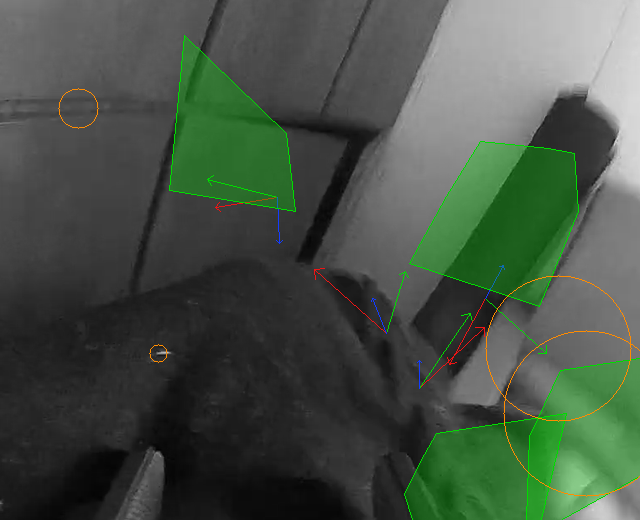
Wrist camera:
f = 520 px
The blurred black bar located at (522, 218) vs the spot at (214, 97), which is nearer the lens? spot at (214, 97)
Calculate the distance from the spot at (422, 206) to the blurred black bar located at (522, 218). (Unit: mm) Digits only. 339
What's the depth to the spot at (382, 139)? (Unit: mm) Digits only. 1341
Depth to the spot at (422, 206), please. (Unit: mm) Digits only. 1320
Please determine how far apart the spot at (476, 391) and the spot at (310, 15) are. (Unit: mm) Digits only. 632
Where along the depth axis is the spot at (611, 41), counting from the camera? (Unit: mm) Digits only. 1008
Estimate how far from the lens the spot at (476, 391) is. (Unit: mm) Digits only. 694
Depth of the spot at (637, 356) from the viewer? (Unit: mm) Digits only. 858
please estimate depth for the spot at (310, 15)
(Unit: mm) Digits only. 783
